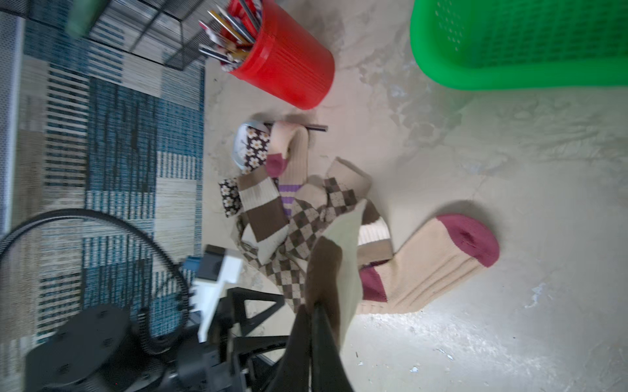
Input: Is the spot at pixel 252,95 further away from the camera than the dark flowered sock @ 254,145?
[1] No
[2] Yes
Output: 2
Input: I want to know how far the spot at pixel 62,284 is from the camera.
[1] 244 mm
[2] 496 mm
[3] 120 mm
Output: 2
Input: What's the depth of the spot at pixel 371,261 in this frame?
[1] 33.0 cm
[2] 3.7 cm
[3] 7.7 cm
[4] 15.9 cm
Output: 1
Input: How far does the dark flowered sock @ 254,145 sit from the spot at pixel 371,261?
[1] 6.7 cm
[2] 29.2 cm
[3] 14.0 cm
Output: 2
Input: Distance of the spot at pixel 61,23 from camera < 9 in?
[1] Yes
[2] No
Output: 2
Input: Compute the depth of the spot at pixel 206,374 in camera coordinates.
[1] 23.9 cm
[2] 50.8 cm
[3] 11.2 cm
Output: 1
